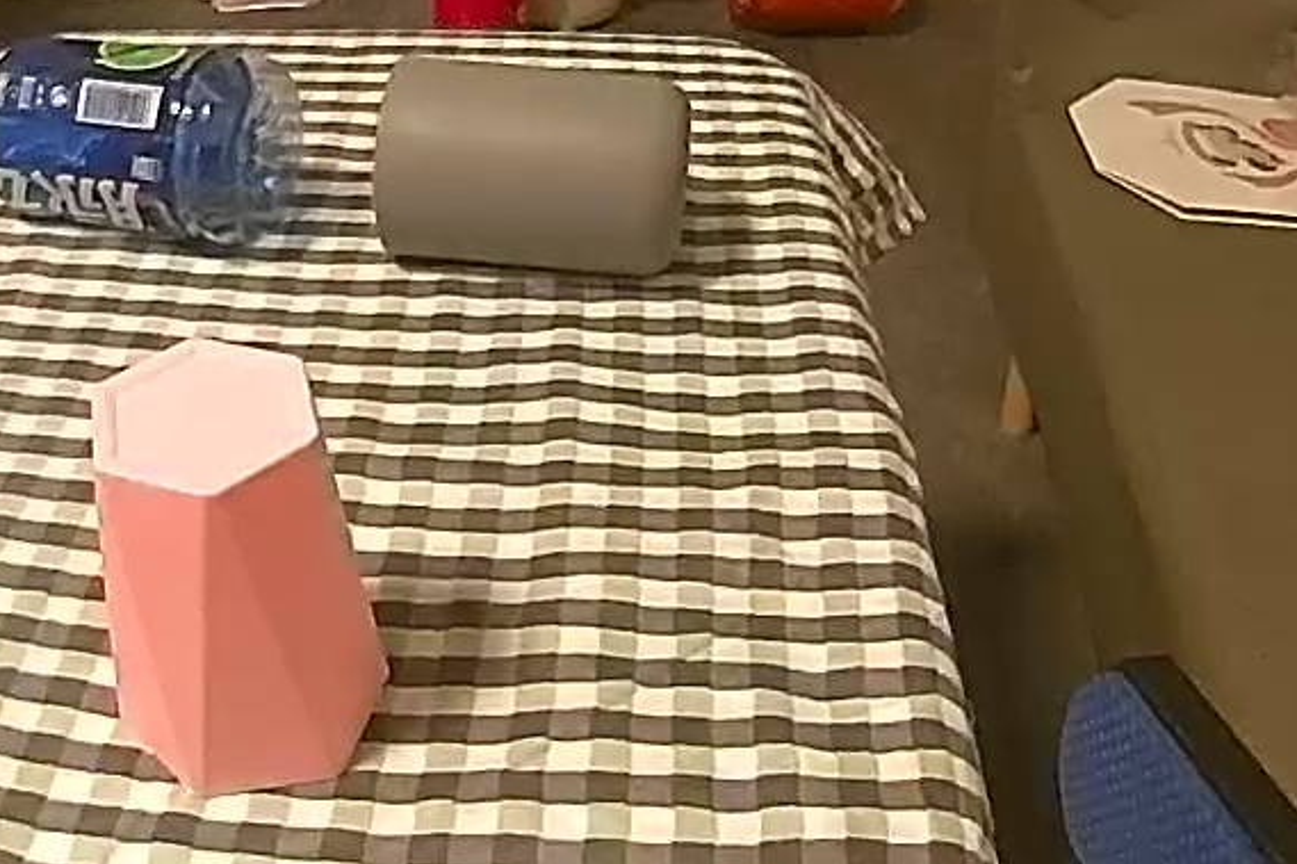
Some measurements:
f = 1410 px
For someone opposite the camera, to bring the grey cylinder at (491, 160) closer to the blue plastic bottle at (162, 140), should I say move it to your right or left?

Right

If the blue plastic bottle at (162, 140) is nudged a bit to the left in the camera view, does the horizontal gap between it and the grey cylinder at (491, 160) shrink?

No

